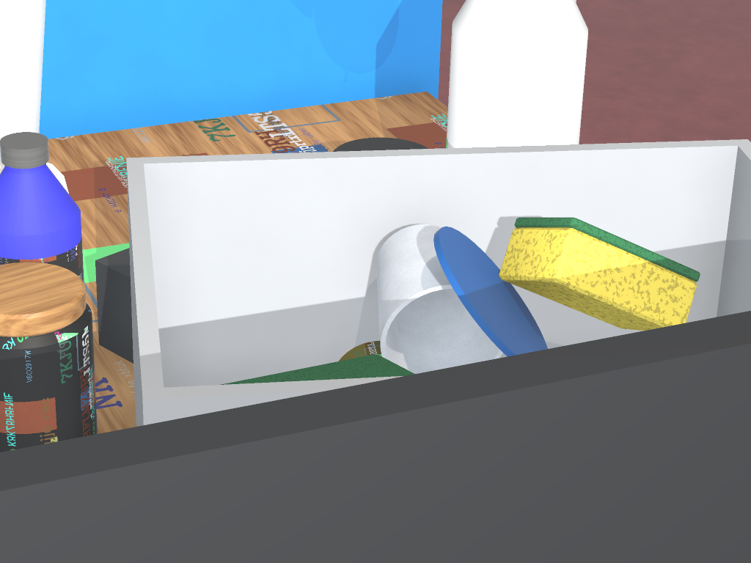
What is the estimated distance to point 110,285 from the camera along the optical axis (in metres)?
1.223

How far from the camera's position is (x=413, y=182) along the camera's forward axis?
114.1cm

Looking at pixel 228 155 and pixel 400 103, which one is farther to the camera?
pixel 400 103

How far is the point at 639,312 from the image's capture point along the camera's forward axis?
3.475 feet

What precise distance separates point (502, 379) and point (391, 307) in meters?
0.503

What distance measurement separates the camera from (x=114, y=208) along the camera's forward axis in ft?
4.802

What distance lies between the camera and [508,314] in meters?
1.051

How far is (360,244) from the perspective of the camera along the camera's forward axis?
115.5cm

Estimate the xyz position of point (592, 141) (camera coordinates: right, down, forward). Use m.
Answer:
(0.401, -0.259, 3.350)

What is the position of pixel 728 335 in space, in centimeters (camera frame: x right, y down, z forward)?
(11.6, 1.8, 59.3)

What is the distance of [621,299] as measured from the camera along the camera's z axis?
1053 millimetres

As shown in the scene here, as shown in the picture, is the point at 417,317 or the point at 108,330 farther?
the point at 108,330

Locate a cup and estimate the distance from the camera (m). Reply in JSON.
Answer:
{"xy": [428, 317], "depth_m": 1.138}

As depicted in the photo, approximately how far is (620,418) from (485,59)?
591 mm

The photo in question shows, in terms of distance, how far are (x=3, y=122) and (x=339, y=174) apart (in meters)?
0.246

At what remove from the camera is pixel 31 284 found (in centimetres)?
109.2

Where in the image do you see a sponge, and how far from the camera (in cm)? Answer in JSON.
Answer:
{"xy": [598, 273], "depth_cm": 104.5}

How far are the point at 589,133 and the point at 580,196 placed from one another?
7.382 ft

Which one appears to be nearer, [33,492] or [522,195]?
[33,492]
